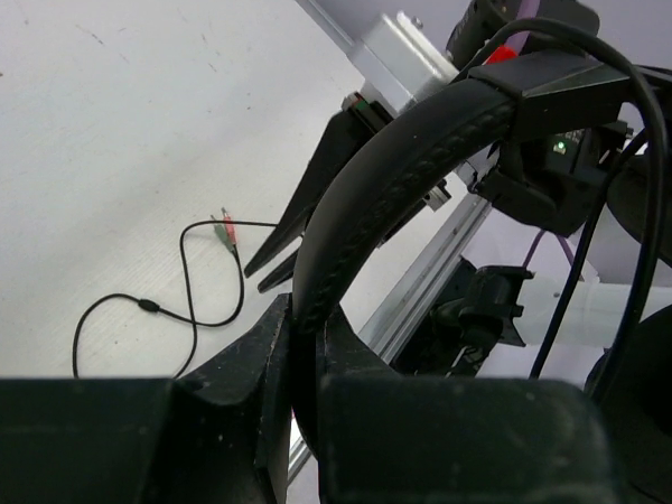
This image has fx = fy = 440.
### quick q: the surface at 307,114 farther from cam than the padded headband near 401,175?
yes

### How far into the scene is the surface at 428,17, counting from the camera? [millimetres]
~627 millimetres

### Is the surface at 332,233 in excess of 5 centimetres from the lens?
yes

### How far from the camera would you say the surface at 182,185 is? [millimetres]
~503 millimetres

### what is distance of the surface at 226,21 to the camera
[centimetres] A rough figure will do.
~59 centimetres

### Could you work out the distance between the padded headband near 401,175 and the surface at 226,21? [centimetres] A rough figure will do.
~60 centimetres

